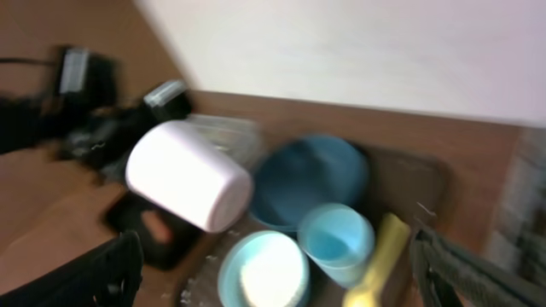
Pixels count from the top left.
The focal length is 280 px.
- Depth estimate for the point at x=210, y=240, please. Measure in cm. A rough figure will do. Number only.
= 50
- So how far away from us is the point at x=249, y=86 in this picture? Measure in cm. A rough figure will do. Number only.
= 83
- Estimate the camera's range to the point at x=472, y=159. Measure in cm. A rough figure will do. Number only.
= 41
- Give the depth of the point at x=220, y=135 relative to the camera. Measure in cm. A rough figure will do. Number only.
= 65
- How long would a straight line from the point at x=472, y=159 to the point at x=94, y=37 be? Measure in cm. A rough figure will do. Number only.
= 97
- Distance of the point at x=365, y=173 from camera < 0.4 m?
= no
